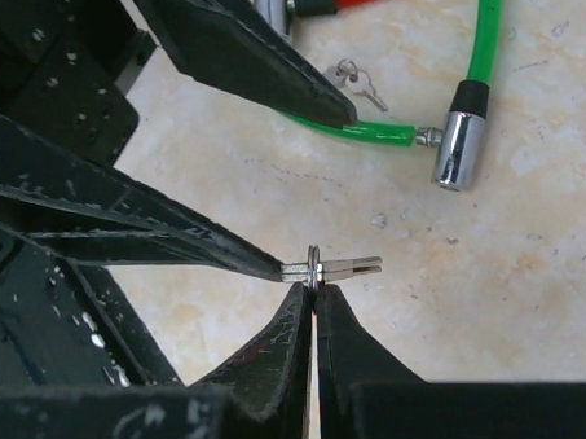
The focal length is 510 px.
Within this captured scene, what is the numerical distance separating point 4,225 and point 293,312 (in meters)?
0.096

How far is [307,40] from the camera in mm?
328

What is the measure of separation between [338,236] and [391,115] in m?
0.079

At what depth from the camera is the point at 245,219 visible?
0.329 meters

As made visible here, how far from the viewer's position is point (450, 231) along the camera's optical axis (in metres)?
0.279

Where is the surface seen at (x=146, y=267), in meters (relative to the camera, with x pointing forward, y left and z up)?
(0.355, 0.099, -0.033)

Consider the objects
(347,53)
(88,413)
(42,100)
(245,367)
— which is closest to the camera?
(88,413)

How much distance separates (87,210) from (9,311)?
30.6 centimetres

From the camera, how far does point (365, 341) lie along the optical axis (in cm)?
9.8

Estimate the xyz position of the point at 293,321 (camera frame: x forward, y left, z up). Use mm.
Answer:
(110, 0, -22)

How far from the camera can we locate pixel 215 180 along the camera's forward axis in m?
0.341

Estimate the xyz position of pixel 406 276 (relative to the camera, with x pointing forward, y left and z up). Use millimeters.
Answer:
(285, -65, -32)

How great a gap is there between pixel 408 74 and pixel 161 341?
23.3 cm

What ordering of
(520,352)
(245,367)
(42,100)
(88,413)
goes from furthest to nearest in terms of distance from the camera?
(520,352) > (42,100) > (245,367) > (88,413)

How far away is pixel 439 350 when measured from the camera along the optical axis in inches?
10.77

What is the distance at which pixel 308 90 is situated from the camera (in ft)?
0.557

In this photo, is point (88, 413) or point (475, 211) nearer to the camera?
point (88, 413)

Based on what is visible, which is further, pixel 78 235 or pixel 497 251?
pixel 497 251

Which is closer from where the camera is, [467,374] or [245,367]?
[245,367]

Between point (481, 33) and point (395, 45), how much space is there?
0.054 m

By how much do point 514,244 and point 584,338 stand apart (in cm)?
5.9

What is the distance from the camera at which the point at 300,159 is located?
1.048 ft

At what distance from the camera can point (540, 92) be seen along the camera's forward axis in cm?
26.9
